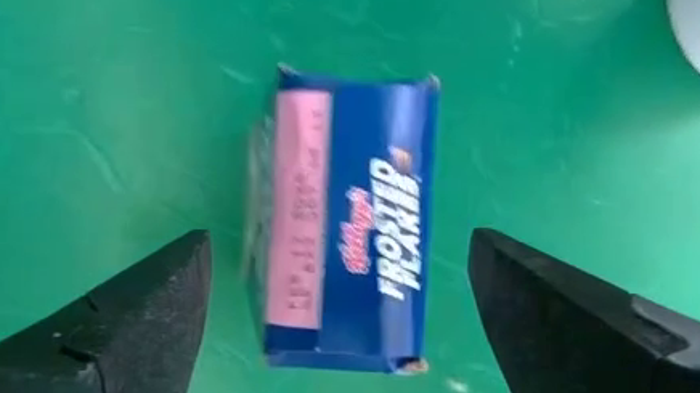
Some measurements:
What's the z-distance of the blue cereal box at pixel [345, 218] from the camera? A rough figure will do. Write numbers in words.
Twelve centimetres.
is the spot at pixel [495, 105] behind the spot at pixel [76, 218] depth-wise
Yep.
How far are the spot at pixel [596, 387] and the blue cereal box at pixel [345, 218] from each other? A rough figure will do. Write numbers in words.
Six centimetres.
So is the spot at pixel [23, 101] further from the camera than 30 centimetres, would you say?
Nope.
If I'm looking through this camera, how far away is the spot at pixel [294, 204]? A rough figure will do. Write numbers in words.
Twelve centimetres.
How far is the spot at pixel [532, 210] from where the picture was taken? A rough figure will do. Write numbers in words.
Twenty-seven centimetres.
